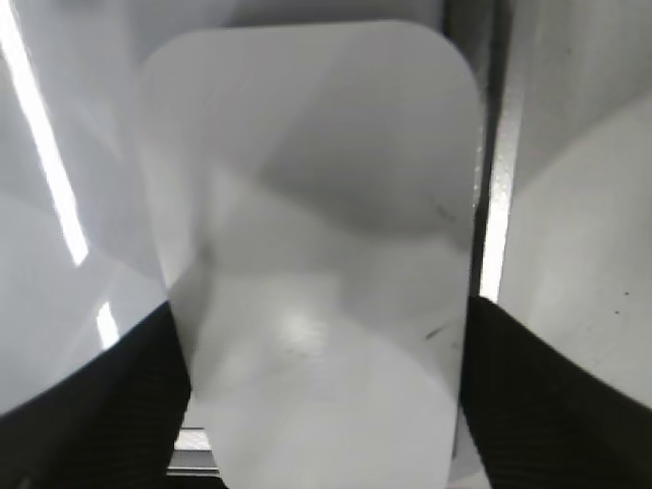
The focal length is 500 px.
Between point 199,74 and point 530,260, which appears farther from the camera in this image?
point 530,260

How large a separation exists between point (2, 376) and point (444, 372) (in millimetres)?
142

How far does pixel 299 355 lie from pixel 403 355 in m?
0.02

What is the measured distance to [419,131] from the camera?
0.285ft

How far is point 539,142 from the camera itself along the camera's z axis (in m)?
0.12

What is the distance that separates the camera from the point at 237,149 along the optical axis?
0.09 meters

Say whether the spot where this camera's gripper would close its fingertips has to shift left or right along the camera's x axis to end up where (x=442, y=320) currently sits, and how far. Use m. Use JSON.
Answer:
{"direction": "right", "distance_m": 0.025}

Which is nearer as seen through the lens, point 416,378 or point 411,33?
point 411,33

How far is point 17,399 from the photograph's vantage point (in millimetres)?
167

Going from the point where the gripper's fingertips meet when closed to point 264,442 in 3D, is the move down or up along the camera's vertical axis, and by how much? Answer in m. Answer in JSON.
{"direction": "down", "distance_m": 0.025}

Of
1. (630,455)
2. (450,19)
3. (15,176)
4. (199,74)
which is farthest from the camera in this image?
(15,176)

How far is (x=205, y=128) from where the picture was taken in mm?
88

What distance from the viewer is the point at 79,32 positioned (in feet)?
0.35

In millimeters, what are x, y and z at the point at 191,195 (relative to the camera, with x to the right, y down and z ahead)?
(-25, -6, 93)

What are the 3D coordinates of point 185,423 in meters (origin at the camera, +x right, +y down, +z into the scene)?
(-0.047, 0.065, 0.166)

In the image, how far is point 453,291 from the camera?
10.0 cm

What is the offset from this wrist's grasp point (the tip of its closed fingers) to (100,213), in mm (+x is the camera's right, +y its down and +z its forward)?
(-58, -29, 10)

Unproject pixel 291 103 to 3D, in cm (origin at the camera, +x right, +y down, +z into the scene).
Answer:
(-0.6, -2.1, 8.5)

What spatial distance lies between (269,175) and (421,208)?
1.13 inches

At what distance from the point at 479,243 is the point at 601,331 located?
5.5 centimetres

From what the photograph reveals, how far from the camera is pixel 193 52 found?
8.3 centimetres

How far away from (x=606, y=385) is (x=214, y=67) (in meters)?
0.08

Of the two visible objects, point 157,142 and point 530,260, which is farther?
point 530,260

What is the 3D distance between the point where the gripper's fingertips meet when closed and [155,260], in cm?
5.2

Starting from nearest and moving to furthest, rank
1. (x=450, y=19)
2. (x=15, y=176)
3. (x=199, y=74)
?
(x=199, y=74), (x=450, y=19), (x=15, y=176)

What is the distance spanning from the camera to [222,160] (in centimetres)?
9.0

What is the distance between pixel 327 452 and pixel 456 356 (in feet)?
0.13
